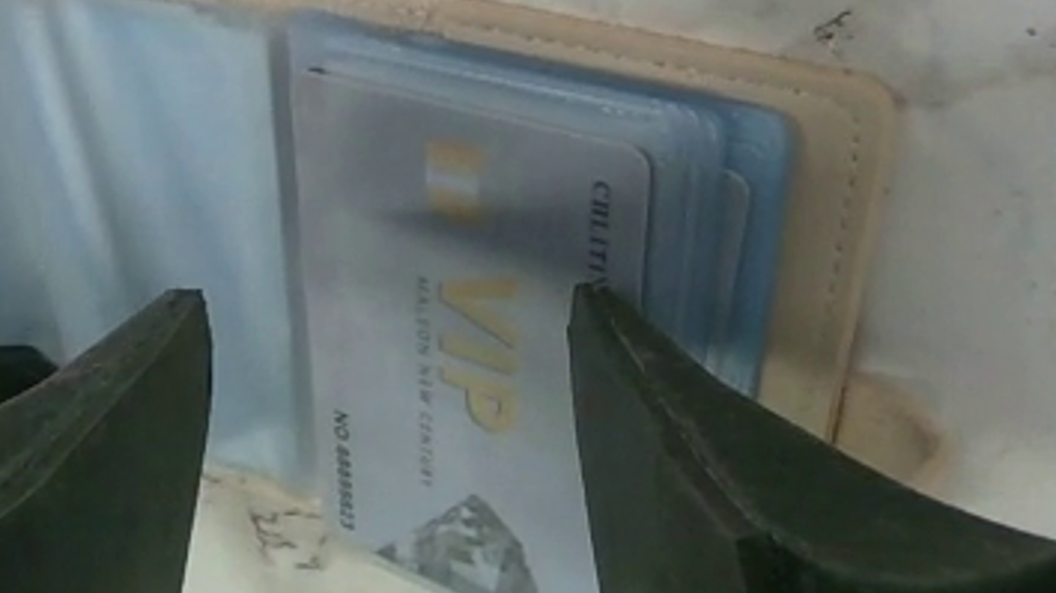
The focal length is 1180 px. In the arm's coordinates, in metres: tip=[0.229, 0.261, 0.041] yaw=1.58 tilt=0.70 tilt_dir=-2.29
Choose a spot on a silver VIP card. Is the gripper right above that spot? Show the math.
Silver VIP card: at (472, 338)
Where the gripper would land: (454, 263)
Gap right in the picture ≈ 0.002 m
Gap up in the picture ≈ -0.012 m
Picture right, in the arm's axes = (cos(yaw), sin(yaw)) = (cos(1.58), sin(1.58)) = (-0.009, 1.000)
Picture up, in the arm's axes = (-sin(yaw), cos(yaw)) = (-1.000, -0.009)
Move = gap right × picture right + gap up × picture up = 0.002 × (-0.009, 1.000) + (-0.012) × (-1.000, -0.009) = (0.012, 0.002) m
Goal = tip + move = (0.229, 0.261) + (0.012, 0.002) = (0.241, 0.263) m
Distance to move = √(0.012² + 0.002²) = 0.012 m
Lined up (within 0.02 m)? 0.012 < 0.02, so yes
